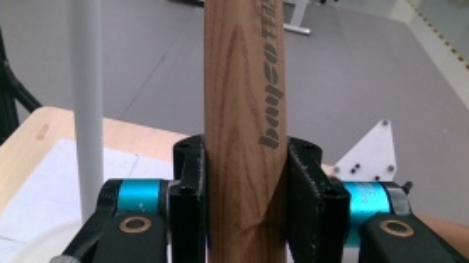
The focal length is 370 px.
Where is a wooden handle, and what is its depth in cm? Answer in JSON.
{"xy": [245, 111], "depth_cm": 9.1}
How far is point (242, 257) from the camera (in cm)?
9.1
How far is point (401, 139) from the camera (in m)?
1.954
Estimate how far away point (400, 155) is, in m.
1.836
